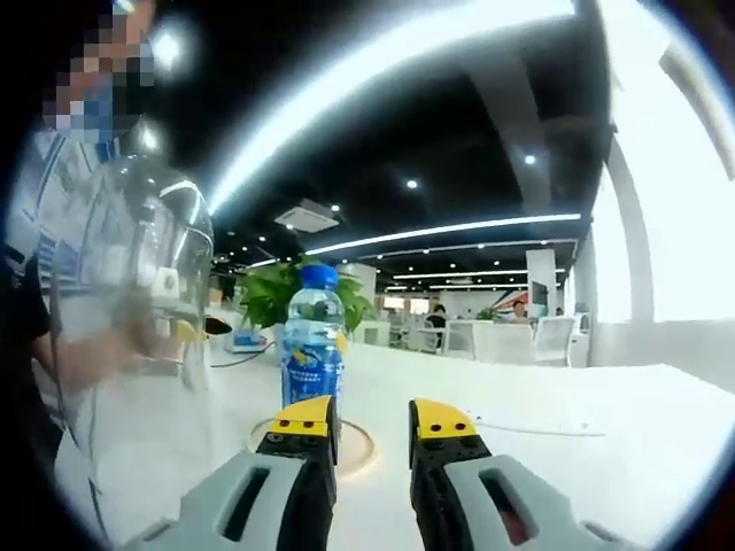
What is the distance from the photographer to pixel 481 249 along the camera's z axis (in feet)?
16.024

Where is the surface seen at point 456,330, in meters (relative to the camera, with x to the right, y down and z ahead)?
(0.723, 0.425, 2.128)

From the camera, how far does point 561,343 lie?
5.380 feet

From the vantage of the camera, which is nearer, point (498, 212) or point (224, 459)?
point (224, 459)

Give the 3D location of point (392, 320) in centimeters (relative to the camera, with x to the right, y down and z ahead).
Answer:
(30.6, 77.5, 504.1)

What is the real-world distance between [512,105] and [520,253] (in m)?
3.811

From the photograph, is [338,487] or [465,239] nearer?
[338,487]

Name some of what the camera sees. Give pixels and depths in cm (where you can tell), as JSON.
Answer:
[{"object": "cover", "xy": [138, 333]}, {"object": "bottle", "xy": [312, 339], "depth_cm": 22.8}]

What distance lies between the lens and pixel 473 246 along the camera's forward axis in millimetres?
4703

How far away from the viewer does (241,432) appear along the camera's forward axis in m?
0.242

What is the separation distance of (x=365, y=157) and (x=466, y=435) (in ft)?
10.230

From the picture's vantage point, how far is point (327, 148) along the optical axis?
2.588m

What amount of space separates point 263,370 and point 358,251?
483.2 cm

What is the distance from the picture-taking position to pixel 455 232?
438.3cm

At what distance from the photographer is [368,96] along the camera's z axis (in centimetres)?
183.0

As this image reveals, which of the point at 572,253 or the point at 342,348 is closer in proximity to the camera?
the point at 342,348

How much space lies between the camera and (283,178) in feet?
10.335
